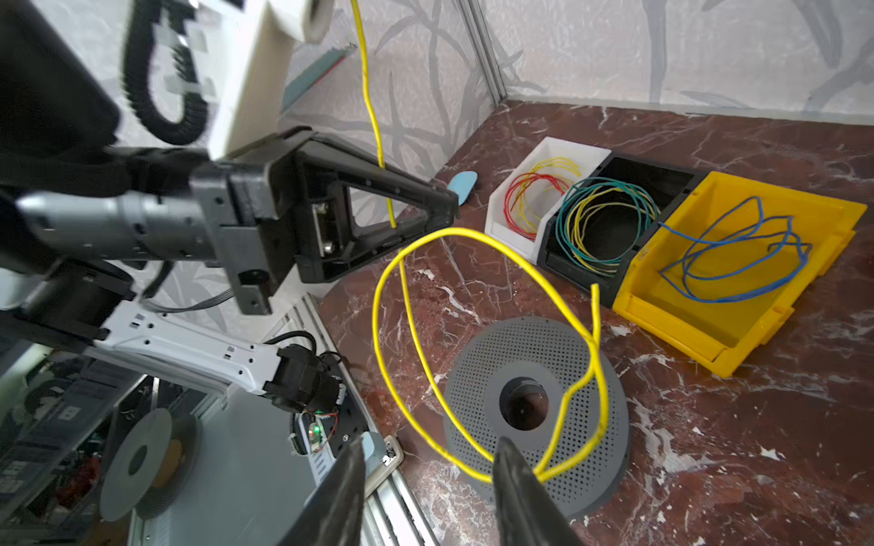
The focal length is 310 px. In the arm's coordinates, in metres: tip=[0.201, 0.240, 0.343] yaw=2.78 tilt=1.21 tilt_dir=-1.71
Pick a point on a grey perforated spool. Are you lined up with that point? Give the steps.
Grey perforated spool: at (487, 364)
Where the gripper would land, going straight down: (579, 514)
Gap right in the picture ≈ -0.060 m
Gap up in the picture ≈ 0.143 m
Picture right, in the arm's axes = (cos(yaw), sin(yaw)) = (cos(2.78), sin(2.78)) = (-0.935, 0.354)
Picture up, in the arm's axes = (-sin(yaw), cos(yaw)) = (-0.354, -0.935)
Move = gap right * picture right + gap up * picture up = -0.060 * (-0.935, 0.354) + 0.143 * (-0.354, -0.935) = (0.005, -0.155) m
Goal = tip + move = (0.201, 0.240) + (0.005, -0.155) = (0.206, 0.085) m
Distance to move = sqrt(0.005^2 + (-0.155)^2) = 0.155 m
Lined up (within 0.02 m)? 0.155 >= 0.02, so no
